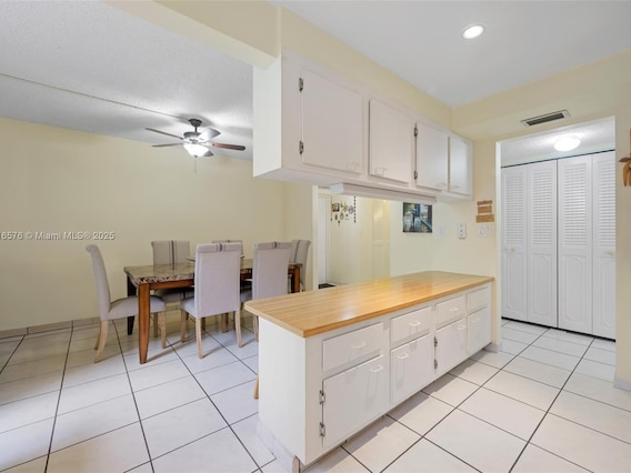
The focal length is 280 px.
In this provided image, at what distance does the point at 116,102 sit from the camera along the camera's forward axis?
2828mm

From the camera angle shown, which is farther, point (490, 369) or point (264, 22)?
point (490, 369)

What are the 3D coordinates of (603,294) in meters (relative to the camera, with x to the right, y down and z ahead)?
(3.09, 0.62, 2.90)

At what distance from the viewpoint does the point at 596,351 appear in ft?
8.66

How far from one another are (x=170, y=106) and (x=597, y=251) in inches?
185

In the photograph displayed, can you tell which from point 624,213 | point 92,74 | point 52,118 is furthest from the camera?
point 52,118

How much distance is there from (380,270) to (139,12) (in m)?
5.10

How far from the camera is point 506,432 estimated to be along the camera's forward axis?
61.9 inches

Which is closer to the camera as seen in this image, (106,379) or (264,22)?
(264,22)

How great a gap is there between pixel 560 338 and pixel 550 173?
1.87m

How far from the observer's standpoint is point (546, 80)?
2.02 metres

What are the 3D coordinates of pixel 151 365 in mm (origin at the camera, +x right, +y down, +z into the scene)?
(-1418, 1128, 2539)

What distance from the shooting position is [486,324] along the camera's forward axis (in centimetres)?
252

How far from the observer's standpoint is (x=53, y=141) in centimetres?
354

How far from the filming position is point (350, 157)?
1782 millimetres

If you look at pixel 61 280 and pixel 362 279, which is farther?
pixel 362 279

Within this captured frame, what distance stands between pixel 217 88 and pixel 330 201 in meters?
4.04

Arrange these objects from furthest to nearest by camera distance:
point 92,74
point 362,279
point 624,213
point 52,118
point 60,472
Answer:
point 362,279, point 52,118, point 92,74, point 624,213, point 60,472

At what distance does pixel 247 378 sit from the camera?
2311 mm

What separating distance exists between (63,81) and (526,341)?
4.97 meters

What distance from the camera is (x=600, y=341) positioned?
9.44 ft

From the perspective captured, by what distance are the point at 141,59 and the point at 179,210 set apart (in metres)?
2.55

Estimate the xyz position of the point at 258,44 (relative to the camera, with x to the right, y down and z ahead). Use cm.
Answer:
(-28, -96, 144)
